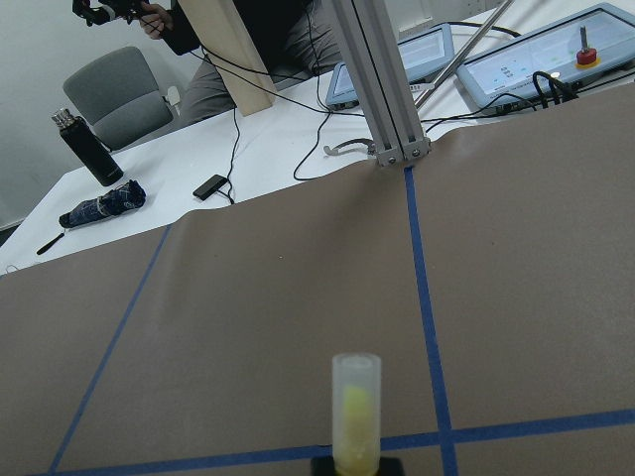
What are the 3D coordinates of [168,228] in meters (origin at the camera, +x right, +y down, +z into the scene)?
(-0.242, -0.013, 0.740)

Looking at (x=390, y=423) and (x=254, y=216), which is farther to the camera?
(x=254, y=216)

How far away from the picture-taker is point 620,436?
29.1 cm

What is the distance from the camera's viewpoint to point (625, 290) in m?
0.361

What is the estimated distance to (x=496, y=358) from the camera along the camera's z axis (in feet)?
1.190

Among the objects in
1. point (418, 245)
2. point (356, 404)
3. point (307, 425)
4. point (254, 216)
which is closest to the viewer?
point (356, 404)

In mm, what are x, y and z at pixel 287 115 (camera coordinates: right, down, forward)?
(-77, -305, 1154)

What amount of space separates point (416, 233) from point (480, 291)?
11.0cm

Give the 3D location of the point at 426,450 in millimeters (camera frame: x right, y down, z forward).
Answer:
(79, 156, 333)

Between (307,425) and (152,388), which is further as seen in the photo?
(152,388)

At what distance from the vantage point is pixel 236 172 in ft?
3.394

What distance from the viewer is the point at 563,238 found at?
42.2cm

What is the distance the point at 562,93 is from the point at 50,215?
129.8cm

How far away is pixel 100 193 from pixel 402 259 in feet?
3.483

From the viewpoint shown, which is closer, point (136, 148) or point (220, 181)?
point (220, 181)

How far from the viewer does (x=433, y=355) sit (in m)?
0.387

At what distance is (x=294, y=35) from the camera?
138.6 cm

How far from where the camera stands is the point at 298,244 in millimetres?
572

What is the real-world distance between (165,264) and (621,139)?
0.590m

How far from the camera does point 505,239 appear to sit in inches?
17.61

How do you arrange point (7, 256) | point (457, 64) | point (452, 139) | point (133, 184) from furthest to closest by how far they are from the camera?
point (7, 256)
point (133, 184)
point (457, 64)
point (452, 139)

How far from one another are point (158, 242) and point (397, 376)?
47.4 cm

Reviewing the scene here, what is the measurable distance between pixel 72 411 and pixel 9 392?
143 mm
